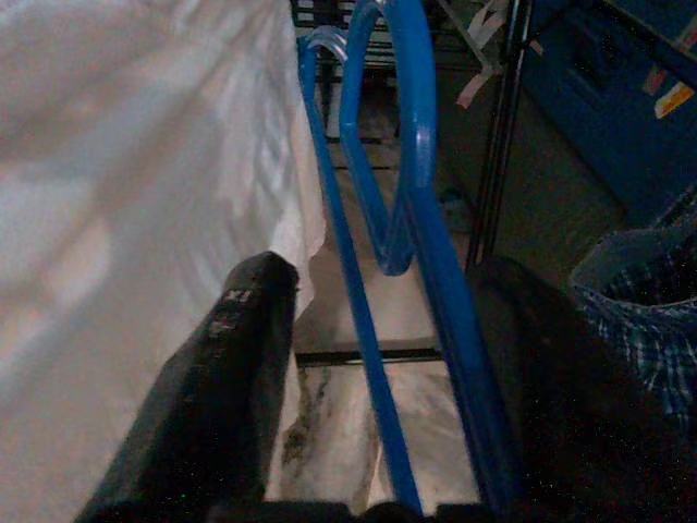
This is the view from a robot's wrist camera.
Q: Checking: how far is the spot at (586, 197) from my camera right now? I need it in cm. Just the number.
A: 65.7
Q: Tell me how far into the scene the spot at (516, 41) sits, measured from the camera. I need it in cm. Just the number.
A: 62.7
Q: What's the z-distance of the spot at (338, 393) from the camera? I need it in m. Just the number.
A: 0.805
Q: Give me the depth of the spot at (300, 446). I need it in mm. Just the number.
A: 744
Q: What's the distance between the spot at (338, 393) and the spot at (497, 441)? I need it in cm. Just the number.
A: 76.7
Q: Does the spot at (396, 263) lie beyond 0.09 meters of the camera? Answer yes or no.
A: Yes
